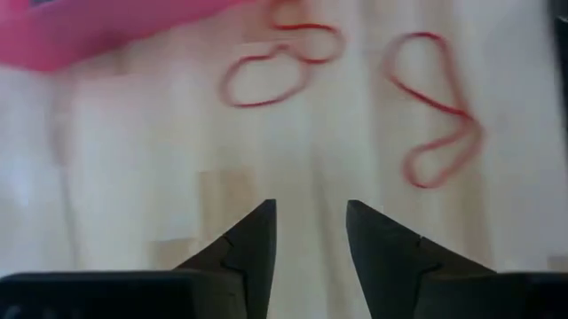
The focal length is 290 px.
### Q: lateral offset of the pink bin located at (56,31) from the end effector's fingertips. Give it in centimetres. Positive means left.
+15.1

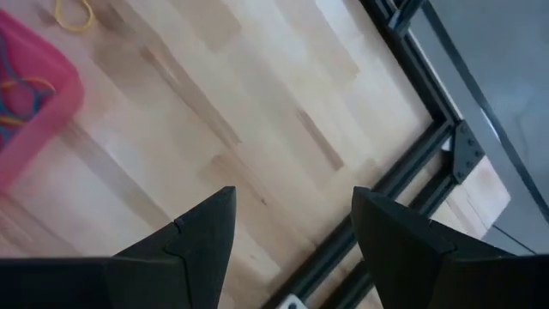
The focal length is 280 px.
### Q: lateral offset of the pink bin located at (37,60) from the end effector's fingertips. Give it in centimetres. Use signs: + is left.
+20.5

